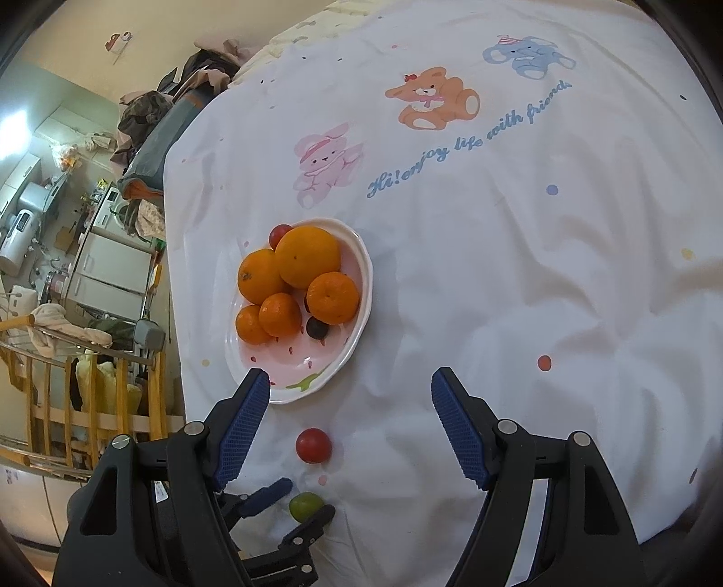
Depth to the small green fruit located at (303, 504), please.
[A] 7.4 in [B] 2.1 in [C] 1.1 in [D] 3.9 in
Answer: [A]
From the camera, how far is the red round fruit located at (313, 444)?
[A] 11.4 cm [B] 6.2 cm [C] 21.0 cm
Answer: [C]
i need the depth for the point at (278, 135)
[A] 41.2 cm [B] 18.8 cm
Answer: [A]
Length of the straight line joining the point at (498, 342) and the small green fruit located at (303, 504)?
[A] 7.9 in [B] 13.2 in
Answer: [A]
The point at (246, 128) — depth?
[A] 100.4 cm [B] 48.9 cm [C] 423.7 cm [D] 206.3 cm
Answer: [B]
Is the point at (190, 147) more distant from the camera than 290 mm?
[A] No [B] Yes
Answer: [B]
